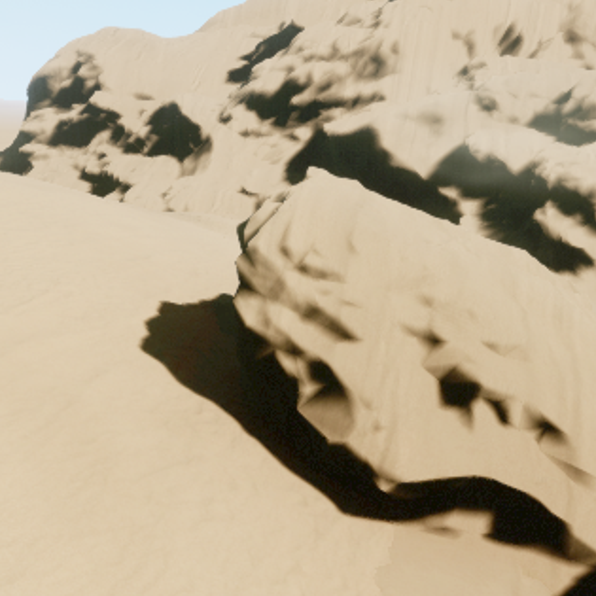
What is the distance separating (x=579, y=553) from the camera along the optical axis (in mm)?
8709

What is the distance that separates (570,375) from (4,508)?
8.15 m

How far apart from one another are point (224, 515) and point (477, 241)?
29.4 ft

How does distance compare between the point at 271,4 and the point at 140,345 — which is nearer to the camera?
the point at 140,345

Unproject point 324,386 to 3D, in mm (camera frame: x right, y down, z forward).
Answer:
(414, 1465, 9682)

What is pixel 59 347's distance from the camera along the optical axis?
10715 millimetres

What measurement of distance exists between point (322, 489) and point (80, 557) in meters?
4.27

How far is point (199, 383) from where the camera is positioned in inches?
457

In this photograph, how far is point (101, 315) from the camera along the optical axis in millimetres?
12800

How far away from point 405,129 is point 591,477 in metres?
35.6

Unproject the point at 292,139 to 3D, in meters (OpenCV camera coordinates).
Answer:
(-0.56, -12.40, 50.03)

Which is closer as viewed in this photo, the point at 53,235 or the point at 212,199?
the point at 53,235

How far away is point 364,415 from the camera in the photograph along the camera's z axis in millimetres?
9157

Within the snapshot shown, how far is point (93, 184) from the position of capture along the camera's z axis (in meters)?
58.4

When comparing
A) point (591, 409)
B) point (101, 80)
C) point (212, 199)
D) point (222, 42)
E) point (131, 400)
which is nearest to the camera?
point (591, 409)

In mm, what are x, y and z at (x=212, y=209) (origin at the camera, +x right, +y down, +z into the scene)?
(-6300, -6287, 45042)

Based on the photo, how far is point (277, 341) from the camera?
10.3 meters

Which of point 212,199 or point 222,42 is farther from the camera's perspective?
point 222,42

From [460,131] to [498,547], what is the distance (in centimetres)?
3467

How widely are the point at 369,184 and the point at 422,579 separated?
3780 centimetres

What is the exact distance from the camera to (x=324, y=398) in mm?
9645

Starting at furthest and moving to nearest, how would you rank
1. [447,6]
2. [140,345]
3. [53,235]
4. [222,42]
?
[222,42]
[447,6]
[53,235]
[140,345]

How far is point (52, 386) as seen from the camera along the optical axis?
939cm
